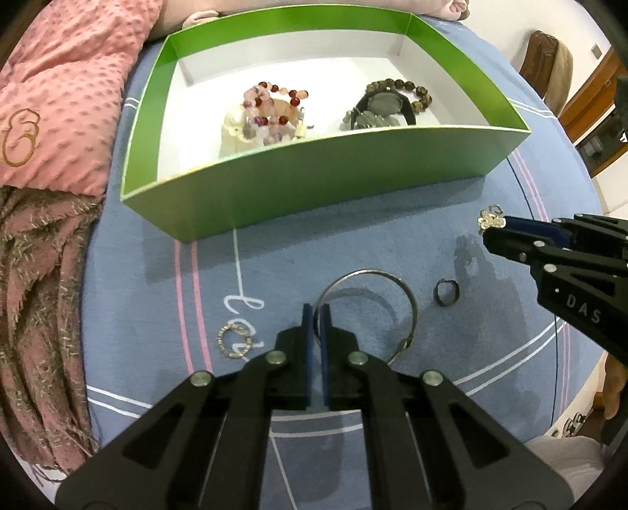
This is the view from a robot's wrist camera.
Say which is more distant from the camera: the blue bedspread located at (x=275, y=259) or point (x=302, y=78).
point (x=302, y=78)
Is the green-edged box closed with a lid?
No, the box is open and its contents are visible.
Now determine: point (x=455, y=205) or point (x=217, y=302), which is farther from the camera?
point (x=455, y=205)
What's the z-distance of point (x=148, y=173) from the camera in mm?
113 mm
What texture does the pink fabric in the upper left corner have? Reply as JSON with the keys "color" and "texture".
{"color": "pink", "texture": "raised bumpy dots"}
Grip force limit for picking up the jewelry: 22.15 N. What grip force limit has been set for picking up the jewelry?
22.15 N
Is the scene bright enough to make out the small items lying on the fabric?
Yes, the scene is well lit and the small items are easy to see.
